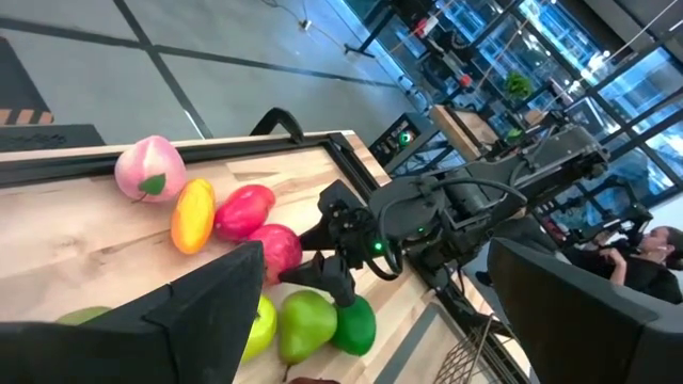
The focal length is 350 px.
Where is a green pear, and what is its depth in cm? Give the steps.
Location: (306, 321)
Endpoints: (306, 290), (309, 356)
Size in the image = sqrt((309 - 306)**2 + (356 - 290)**2) = 66 px
Real size ~ 8.0 cm
Depth = focal length * real size / size in the image = 350 * 8.0 / 66 = 42.4 cm
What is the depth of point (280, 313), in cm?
44.3
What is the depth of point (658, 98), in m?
3.582
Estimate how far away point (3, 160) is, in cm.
35.6
